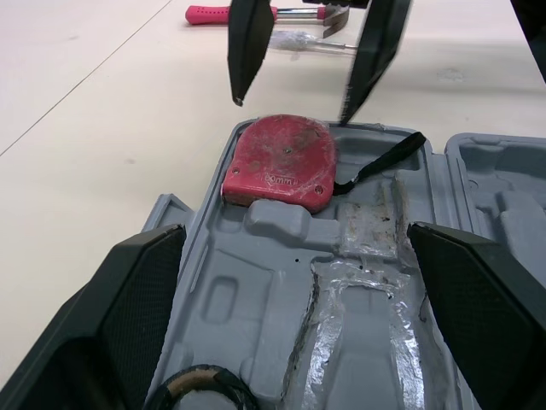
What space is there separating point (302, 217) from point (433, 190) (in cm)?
7.2

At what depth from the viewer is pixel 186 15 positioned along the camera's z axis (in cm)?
40.7

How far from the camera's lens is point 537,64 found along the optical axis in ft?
0.91

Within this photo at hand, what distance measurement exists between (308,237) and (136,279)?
4.55 inches

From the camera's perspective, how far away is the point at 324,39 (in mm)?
347

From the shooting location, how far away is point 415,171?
18.8 cm

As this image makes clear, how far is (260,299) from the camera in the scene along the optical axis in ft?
0.51

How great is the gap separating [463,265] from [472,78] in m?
0.27

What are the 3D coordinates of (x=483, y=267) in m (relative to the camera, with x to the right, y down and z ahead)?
(0.043, 0.012, 0.067)

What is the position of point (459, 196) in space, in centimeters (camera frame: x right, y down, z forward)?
(9.8, -0.7, 17.2)

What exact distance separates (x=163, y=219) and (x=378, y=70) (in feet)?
0.39

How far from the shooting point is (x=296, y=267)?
16.4 centimetres

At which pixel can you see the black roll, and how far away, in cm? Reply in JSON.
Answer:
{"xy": [200, 388], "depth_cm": 13.0}

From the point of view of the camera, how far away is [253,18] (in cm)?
14.8

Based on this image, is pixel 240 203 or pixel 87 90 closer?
pixel 240 203

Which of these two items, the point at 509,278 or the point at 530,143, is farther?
the point at 530,143

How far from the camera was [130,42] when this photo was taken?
1.326 feet

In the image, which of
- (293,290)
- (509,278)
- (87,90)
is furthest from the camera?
(87,90)
